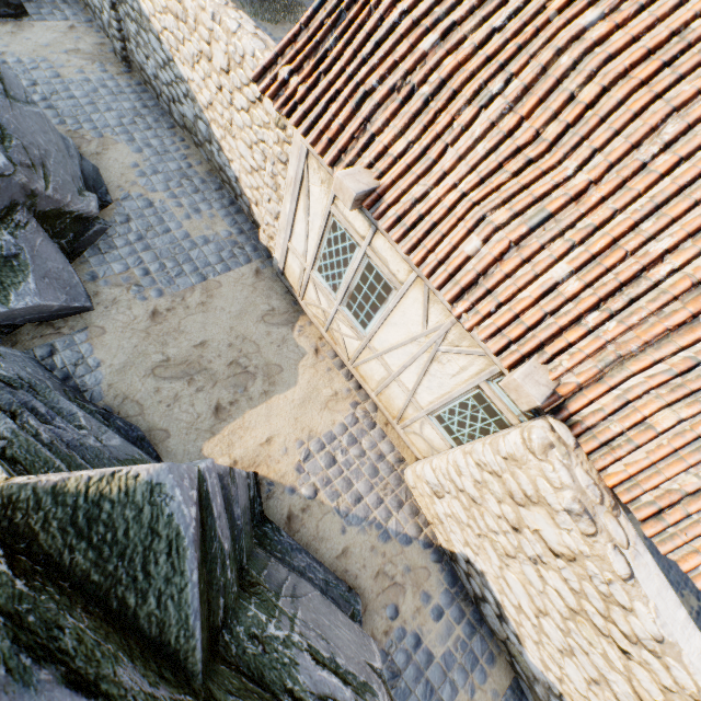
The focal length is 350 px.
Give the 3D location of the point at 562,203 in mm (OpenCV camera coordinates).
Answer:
(2131, -1481, 3523)

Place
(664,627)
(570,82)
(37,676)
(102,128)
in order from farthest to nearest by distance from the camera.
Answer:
(102,128)
(570,82)
(664,627)
(37,676)

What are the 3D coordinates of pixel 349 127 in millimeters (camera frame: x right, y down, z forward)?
(-7, -2710, 4262)

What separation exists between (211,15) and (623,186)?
6181mm

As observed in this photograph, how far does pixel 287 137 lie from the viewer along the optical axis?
5043 mm

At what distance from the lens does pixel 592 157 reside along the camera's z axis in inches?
136

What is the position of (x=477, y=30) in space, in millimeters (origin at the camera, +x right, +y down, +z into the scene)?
(1375, -3481, 3809)

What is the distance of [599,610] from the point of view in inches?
135

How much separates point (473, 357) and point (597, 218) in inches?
72.1

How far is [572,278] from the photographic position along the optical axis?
11.7 feet

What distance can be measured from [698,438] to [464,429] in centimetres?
233

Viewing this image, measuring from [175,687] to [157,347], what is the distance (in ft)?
15.1

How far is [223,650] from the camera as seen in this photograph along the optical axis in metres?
2.81

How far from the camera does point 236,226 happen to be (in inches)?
285

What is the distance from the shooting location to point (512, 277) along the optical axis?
12.3 feet

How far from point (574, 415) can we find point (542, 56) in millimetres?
3707

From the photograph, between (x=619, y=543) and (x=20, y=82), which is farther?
(x=20, y=82)

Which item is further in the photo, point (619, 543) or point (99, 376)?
point (99, 376)

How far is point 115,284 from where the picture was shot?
5953 mm

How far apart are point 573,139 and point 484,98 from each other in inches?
40.1

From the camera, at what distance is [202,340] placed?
19.6 feet

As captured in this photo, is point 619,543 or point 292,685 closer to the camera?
point 292,685

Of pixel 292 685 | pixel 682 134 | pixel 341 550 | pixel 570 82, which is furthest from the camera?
pixel 341 550
